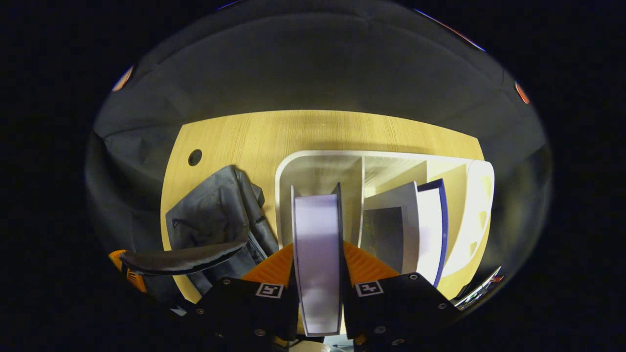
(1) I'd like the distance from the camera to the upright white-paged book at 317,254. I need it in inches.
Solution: Approximately 4.1 in.
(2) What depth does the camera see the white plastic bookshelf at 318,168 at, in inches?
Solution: Approximately 7.5 in.
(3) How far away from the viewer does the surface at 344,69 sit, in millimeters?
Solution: Approximately 195 mm.
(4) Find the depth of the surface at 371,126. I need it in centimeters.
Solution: Approximately 36.0 cm.
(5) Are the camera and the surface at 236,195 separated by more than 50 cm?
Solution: No.
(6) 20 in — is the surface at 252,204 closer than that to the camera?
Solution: Yes.
